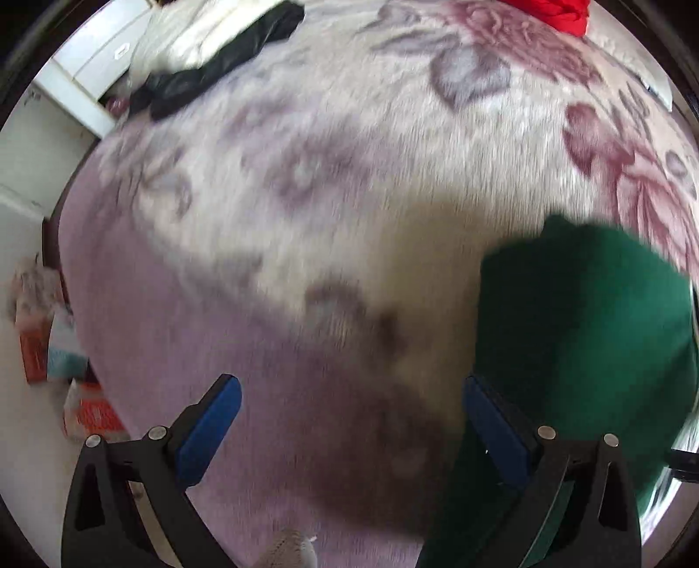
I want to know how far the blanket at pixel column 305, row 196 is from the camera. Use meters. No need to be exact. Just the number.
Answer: 0.23
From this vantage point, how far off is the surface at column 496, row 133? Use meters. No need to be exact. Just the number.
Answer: 0.22
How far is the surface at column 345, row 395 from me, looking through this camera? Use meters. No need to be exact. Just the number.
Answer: 0.19
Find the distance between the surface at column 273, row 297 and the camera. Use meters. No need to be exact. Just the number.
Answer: 0.21
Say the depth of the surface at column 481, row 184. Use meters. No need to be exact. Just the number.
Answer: 0.21
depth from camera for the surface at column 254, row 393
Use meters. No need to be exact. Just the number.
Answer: 0.20
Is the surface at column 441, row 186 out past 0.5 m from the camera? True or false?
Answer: false
